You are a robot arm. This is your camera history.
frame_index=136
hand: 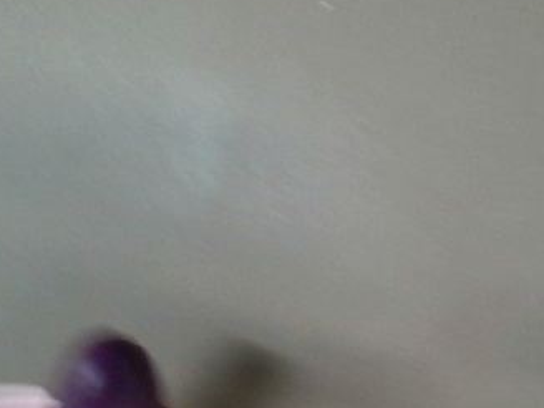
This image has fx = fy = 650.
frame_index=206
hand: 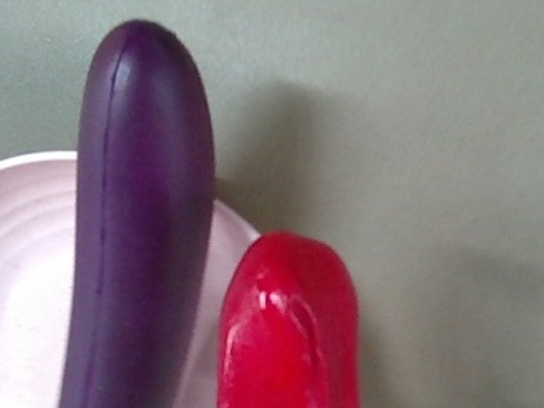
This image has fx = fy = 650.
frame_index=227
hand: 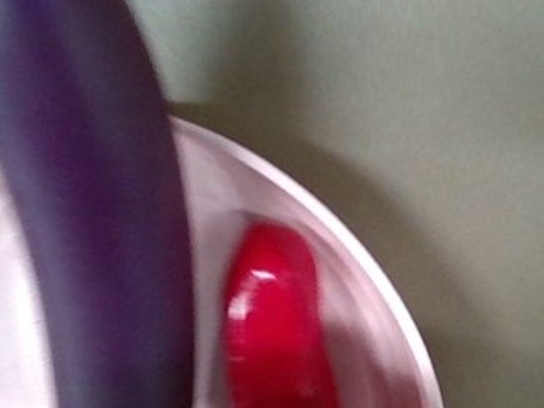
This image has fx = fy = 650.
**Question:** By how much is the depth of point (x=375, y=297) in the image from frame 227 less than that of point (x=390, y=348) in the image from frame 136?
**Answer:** 73 mm.

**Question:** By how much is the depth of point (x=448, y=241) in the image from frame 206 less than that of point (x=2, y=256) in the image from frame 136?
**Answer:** 71 mm.

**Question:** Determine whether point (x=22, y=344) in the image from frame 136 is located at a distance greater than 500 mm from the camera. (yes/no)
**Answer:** No.

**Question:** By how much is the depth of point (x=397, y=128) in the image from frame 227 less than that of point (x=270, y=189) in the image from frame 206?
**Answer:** 64 mm.

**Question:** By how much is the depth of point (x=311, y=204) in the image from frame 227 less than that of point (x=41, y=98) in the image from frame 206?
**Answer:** 105 mm.

